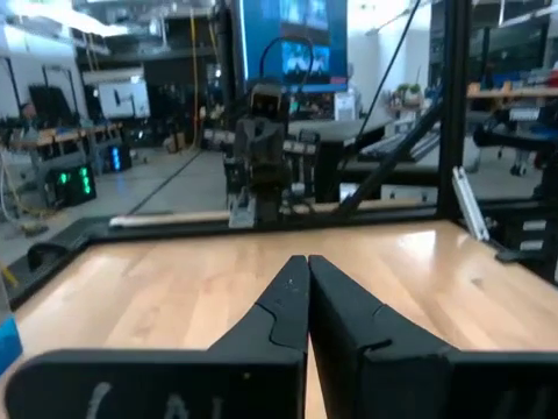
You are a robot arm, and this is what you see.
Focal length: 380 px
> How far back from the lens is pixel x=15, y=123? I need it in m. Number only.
4.31
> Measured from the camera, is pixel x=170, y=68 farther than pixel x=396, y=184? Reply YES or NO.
YES.
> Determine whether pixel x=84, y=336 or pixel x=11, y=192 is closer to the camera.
pixel x=84, y=336
